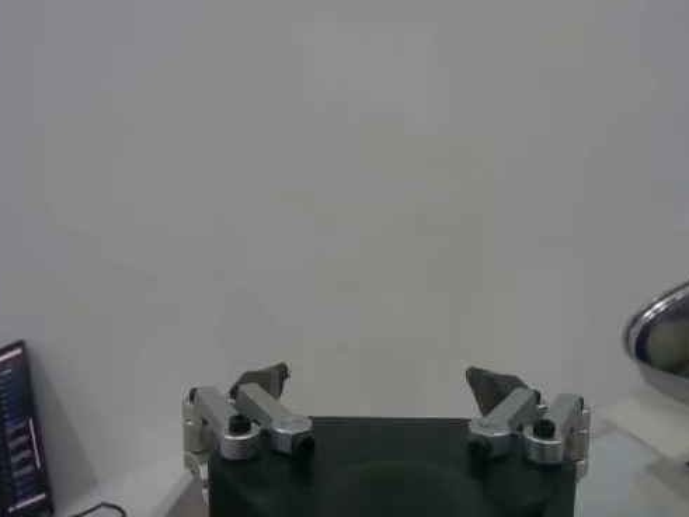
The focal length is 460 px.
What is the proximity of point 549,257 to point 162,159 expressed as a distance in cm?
57.9

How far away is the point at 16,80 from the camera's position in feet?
2.294

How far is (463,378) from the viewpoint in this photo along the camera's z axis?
669 millimetres

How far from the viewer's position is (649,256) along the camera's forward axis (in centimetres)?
63.1

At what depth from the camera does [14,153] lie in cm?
70.8

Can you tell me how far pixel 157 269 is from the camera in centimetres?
70.2

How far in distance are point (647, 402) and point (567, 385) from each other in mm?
343

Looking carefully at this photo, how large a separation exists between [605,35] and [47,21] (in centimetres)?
79.4

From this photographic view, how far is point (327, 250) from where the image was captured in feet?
2.221

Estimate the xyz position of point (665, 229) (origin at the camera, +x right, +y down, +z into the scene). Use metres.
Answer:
(0.448, -0.040, 0.626)

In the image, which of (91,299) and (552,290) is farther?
(91,299)

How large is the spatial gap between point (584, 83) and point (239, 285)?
1.860 ft

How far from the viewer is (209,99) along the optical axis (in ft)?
2.228

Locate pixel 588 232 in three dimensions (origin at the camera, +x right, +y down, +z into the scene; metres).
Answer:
(0.344, -0.036, 0.638)

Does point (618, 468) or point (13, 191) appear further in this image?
point (13, 191)

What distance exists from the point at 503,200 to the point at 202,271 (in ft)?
1.474

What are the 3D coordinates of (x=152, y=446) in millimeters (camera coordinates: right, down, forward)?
(-298, 290, 719)

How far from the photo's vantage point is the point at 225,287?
694 millimetres

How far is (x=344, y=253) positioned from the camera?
67.5 centimetres

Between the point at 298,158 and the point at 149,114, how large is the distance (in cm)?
22.9
